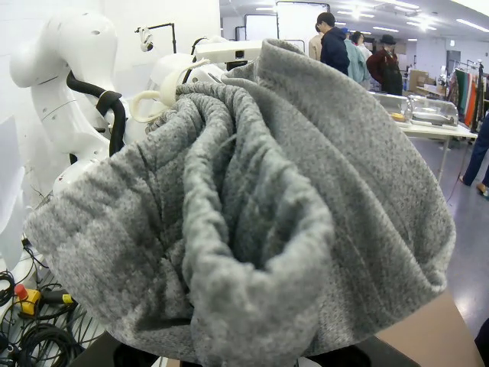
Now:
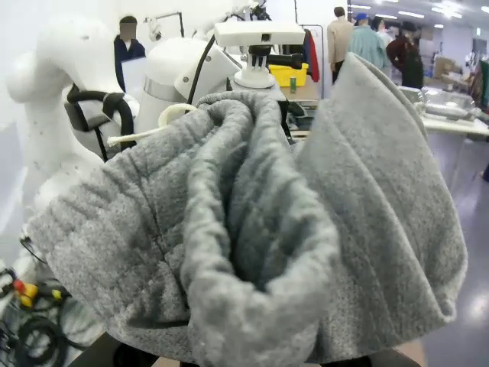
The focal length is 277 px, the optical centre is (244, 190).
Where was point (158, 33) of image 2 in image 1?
[150, 43]
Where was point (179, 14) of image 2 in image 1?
[171, 25]
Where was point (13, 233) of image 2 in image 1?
[14, 234]
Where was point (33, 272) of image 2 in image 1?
[33, 276]
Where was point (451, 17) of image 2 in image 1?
[426, 30]
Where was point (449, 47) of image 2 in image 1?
[423, 59]
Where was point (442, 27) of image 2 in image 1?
[415, 41]
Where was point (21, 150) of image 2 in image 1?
[18, 147]
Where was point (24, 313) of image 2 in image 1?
[25, 322]
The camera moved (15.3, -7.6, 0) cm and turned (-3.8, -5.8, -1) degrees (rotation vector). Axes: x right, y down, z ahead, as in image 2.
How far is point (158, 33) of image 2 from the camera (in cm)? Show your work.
Same point in image 1: (150, 43)
Lens distortion: too large to triangulate
Depth ≈ 209.1 cm
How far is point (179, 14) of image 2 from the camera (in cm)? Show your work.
Same point in image 1: (171, 25)
Lens distortion: too large to triangulate
Depth ≈ 200.9 cm
